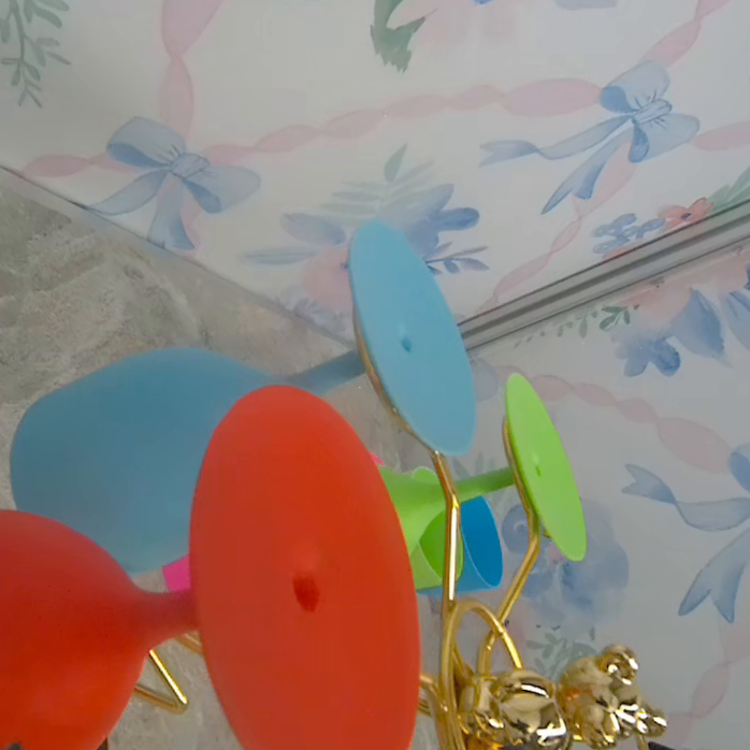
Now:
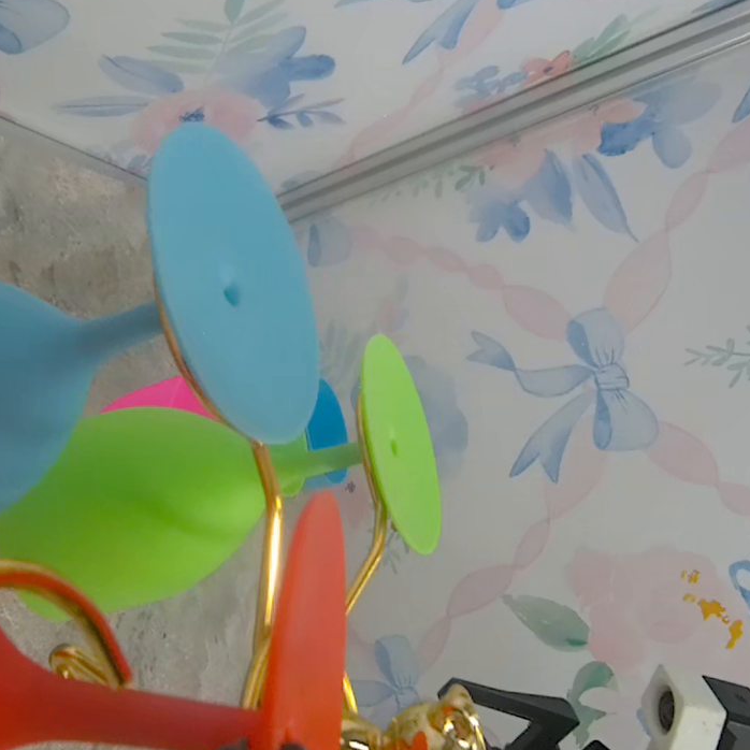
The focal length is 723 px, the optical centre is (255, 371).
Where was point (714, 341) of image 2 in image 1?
out of view
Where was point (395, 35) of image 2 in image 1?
[534, 189]
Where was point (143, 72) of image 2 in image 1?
[314, 225]
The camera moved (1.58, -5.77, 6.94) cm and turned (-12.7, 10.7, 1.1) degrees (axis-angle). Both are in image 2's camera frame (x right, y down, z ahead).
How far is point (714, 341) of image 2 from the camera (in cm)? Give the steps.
Same point in image 1: out of view, so can't triangulate
Depth ≈ 71.5 cm
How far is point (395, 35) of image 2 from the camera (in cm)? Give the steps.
Same point in image 1: (534, 189)
Lens distortion: small, but non-square pixels can throw off triangulation
Depth ≈ 62.6 cm
